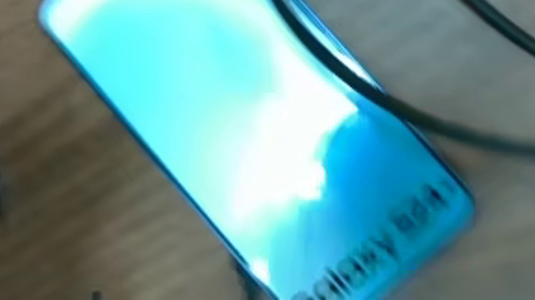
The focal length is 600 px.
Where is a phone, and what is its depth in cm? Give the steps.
Position in the image: (321, 186)
Edges: (175, 185), (314, 59)
Size in the image = sqrt((314 - 175)**2 + (185 - 59)**2) = 188 px
True size ~ 6.6 cm
Depth = focal length * true size / size in the image = 600 * 6.6 / 188 = 21.1 cm
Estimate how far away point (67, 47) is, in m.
0.217
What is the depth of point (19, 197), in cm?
23.7
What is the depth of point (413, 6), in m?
0.211
